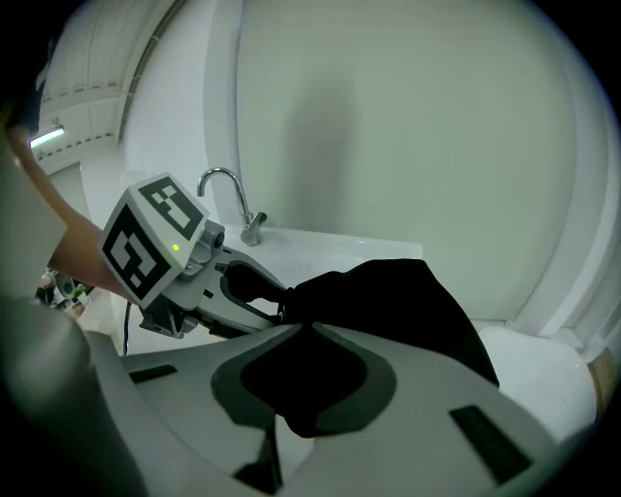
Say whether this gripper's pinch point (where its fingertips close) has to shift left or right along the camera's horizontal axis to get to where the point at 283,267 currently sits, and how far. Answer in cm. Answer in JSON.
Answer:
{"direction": "left", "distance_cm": 6.7}

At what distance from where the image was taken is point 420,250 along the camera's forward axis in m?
0.33

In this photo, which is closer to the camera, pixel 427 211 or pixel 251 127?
pixel 427 211

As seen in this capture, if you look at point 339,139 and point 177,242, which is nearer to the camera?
point 177,242

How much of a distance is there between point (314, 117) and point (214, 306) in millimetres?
562

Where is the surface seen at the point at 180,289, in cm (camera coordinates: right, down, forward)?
(-10.0, 3.2, 8.9)

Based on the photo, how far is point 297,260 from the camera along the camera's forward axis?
0.41 m

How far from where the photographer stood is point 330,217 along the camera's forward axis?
0.53 m

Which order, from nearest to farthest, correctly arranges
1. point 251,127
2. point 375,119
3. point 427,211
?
point 375,119
point 427,211
point 251,127

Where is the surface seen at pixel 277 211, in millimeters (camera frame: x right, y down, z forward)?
(-143, -162, 610)

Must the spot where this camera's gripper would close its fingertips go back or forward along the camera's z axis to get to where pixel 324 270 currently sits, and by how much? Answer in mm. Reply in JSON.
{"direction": "forward", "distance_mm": 267}

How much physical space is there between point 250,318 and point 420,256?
1.294 feet

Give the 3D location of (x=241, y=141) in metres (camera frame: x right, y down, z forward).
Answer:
(-0.304, -0.471, 0.523)

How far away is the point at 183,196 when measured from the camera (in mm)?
106

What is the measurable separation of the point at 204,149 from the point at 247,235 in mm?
436

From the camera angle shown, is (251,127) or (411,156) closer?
(411,156)

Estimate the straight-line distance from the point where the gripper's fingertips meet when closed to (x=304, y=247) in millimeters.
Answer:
331

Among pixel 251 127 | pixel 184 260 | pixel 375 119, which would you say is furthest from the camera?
pixel 251 127

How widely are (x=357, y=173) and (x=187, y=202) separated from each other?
0.45 meters

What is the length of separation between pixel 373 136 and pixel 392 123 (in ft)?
0.23

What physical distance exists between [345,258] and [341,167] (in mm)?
294

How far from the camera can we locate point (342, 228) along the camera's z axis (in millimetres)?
526

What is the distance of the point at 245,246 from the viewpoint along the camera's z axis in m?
0.48

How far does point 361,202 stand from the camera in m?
0.46

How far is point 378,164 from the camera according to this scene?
38.4 centimetres

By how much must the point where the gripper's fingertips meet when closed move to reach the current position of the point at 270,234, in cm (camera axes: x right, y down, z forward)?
(-13.1, -10.2, 38.5)

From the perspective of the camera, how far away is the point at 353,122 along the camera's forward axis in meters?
0.35
